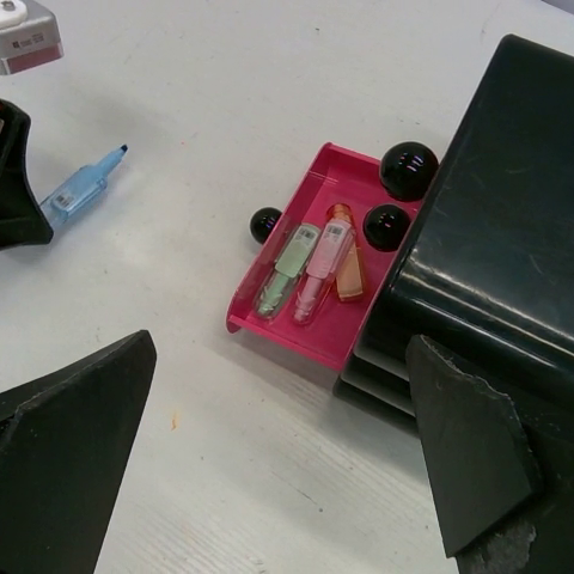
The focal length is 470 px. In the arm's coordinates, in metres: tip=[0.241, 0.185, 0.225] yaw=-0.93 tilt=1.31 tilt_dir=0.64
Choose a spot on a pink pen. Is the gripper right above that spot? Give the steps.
Pink pen: at (337, 238)
Where the gripper would land: (288, 433)
Error right in the picture ≈ 0.036 m
Error up in the picture ≈ 0.135 m
Picture right, in the arm's axes = (cos(yaw), sin(yaw)) = (cos(-0.93), sin(-0.93)) = (0.598, -0.802)
Picture up, in the arm's axes = (-sin(yaw), cos(yaw)) = (0.802, 0.598)
Move = error right * picture right + error up * picture up = 0.036 * (0.598, -0.802) + 0.135 * (0.802, 0.598) = (0.130, 0.052) m
Target = tip + move = (0.241, 0.185) + (0.130, 0.052) = (0.371, 0.237) m
Length of the move = sqrt(0.130^2 + 0.052^2) = 0.140 m
Lined up (within 0.02 m)? 0.140 >= 0.02, so no
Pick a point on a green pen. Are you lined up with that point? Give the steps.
Green pen: at (294, 256)
Where the gripper would land: (288, 433)
Error right in the picture ≈ 0.003 m
Error up in the picture ≈ 0.128 m
Picture right, in the arm's axes = (cos(yaw), sin(yaw)) = (cos(-0.93), sin(-0.93)) = (0.598, -0.802)
Picture up, in the arm's axes = (-sin(yaw), cos(yaw)) = (0.802, 0.598)
Move = error right * picture right + error up * picture up = 0.003 * (0.598, -0.802) + 0.128 * (0.802, 0.598) = (0.104, 0.074) m
Target = tip + move = (0.241, 0.185) + (0.104, 0.074) = (0.345, 0.259) m
Length of the move = sqrt(0.104^2 + 0.074^2) = 0.128 m
Lined up (within 0.02 m)? 0.128 >= 0.02, so no
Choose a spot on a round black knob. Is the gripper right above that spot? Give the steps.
Round black knob: at (409, 164)
Where the gripper would land: (288, 433)
Error right in the picture ≈ 0.060 m
Error up in the picture ≈ 0.106 m
Picture right, in the arm's axes = (cos(yaw), sin(yaw)) = (cos(-0.93), sin(-0.93)) = (0.598, -0.802)
Picture up, in the arm's axes = (-sin(yaw), cos(yaw)) = (0.802, 0.598)
Move = error right * picture right + error up * picture up = 0.060 * (0.598, -0.802) + 0.106 * (0.802, 0.598) = (0.121, 0.015) m
Target = tip + move = (0.241, 0.185) + (0.121, 0.015) = (0.362, 0.200) m
Length of the move = sqrt(0.121^2 + 0.015^2) = 0.122 m
Lined up (within 0.02 m)? 0.122 >= 0.02, so no
